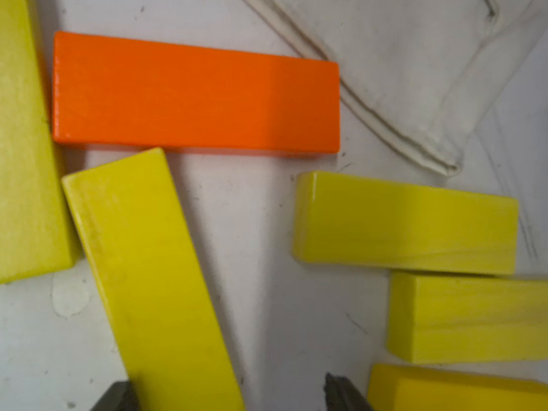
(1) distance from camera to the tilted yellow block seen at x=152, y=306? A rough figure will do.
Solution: 4 inches
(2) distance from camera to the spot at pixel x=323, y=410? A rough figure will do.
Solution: 5 inches
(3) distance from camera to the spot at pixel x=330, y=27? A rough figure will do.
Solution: 5 inches
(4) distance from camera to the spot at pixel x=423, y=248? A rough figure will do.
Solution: 5 inches
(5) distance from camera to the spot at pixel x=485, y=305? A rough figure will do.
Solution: 6 inches
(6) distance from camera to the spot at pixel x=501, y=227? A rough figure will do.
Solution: 6 inches
